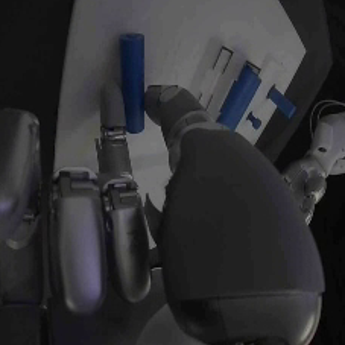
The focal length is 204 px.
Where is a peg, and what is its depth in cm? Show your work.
Position in the image: (132, 82)
Edge pixels: (131, 34), (131, 132)
Size in pixels = 132 - 34 = 98 px
Real size ≈ 5.7 cm
Distance from the camera = focal length · real size / size in pixels = 204 · 5.7 / 98 = 11.9 cm
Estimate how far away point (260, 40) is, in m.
0.195
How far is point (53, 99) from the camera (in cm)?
11.6
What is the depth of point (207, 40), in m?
0.154
